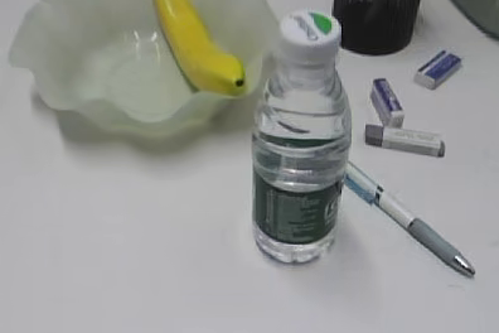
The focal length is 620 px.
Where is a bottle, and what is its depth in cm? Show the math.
Pixel: (298, 158)
Opposite edges: (252, 136), (350, 136)
Apparent size = 350 - 252 = 98 px
Real size ~ 5.5 cm
Depth = focal length * real size / apparent size = 620 * 5.5 / 98 = 34.8 cm
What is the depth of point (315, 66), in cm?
30.8
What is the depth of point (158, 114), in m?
0.518
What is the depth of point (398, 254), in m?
0.431
